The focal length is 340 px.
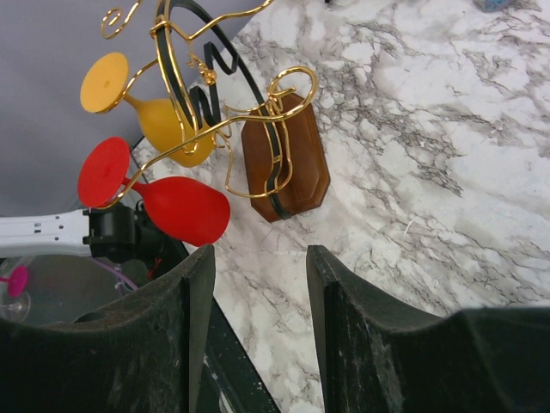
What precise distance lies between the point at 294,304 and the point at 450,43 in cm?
44.9

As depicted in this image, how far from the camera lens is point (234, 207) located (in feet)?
1.945

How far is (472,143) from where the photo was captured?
0.446 meters

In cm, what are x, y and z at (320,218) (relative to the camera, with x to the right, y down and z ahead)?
(6.7, 1.5, 51.4)

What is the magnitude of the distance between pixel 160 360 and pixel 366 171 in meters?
0.465

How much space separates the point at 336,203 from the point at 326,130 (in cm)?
12.6

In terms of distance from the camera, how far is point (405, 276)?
0.440 m

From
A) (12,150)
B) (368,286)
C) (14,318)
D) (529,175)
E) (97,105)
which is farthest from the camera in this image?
(14,318)

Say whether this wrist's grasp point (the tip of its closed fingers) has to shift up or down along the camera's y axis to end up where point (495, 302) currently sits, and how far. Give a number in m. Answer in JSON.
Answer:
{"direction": "down", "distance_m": 0.092}

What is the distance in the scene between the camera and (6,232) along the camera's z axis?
467mm

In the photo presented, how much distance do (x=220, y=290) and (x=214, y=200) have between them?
194 millimetres

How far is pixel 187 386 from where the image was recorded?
96 millimetres

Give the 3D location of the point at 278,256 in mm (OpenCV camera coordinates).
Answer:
(2, 76, 530)

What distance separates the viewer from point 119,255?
0.539m

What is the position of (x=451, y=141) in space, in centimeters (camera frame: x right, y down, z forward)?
(23.9, -9.1, 45.9)

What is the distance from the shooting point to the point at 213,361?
0.531 metres

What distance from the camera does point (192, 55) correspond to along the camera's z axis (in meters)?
0.372

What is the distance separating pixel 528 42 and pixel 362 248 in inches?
13.92

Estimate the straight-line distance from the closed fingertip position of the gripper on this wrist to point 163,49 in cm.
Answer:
26.1

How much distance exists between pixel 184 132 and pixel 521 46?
46.2 centimetres

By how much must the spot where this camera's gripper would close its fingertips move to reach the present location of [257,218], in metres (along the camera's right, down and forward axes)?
(-0.025, 0.000, 0.416)

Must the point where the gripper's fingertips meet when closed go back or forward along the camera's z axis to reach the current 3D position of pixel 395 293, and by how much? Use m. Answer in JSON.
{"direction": "forward", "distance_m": 0.291}

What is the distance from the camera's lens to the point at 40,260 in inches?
31.80

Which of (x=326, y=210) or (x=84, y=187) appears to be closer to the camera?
(x=84, y=187)

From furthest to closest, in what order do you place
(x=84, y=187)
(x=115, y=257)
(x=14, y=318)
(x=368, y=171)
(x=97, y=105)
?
(x=14, y=318), (x=115, y=257), (x=368, y=171), (x=97, y=105), (x=84, y=187)

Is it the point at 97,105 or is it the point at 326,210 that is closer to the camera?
the point at 97,105

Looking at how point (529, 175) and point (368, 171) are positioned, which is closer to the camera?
point (529, 175)
